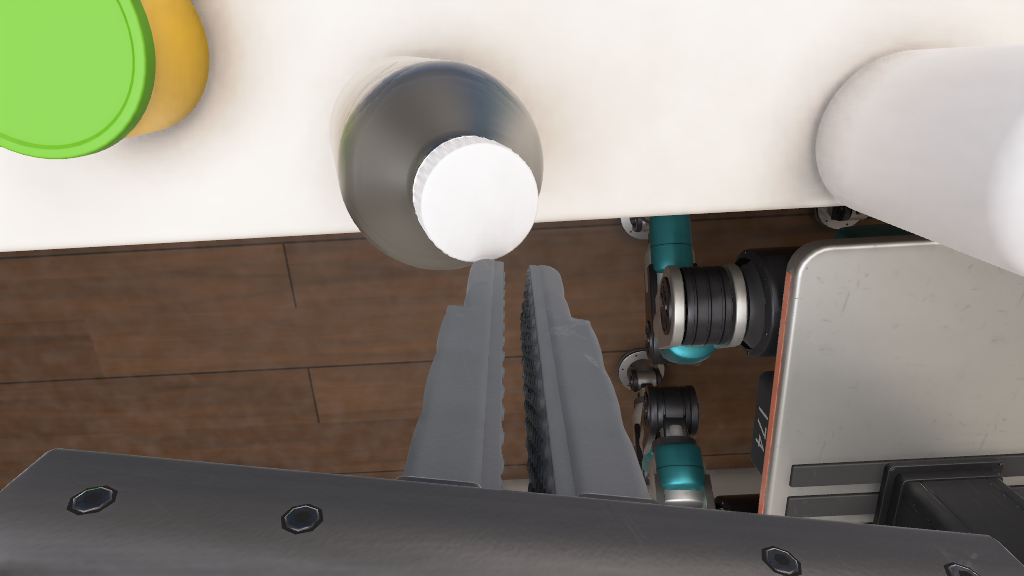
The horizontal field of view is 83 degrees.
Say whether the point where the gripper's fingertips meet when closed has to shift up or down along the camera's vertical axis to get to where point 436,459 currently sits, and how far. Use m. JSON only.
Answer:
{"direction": "down", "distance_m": 0.027}

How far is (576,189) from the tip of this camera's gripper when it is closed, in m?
0.19

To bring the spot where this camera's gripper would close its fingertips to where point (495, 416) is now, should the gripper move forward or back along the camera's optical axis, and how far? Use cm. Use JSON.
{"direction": "back", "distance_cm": 9.5}

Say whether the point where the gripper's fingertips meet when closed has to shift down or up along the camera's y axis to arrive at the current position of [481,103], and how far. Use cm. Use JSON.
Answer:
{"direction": "up", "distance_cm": 7.4}

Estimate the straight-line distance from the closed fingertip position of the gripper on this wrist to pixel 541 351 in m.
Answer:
0.07

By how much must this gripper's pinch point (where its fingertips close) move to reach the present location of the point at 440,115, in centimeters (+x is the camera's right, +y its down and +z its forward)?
(-2.7, -6.7, 1.0)

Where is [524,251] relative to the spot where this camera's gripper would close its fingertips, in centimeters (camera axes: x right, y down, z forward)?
(2.5, -7.5, 95.1)

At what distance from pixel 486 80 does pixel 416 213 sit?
0.222 ft

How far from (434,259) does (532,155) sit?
6.1cm

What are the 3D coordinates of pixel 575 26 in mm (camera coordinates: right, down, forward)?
(38, -156, 345)

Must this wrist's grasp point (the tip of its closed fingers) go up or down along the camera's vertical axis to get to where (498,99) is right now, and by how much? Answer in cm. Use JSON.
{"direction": "up", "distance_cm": 7.8}

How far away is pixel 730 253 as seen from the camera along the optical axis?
1.16 m

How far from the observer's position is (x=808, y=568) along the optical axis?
0.07m

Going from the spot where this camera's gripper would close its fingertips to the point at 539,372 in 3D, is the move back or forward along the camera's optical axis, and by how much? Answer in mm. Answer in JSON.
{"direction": "back", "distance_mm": 72}

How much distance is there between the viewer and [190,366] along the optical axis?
1.24 meters

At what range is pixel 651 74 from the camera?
0.35 m

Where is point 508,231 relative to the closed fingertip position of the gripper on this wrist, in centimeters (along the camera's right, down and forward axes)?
(-0.1, -2.2, -0.5)

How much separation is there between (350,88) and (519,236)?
0.14 metres

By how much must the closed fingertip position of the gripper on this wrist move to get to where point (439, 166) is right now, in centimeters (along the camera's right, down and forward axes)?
(-2.4, -4.2, -2.1)

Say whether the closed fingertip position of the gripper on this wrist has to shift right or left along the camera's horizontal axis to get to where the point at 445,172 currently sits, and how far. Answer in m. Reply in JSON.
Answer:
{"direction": "left", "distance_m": 0.022}
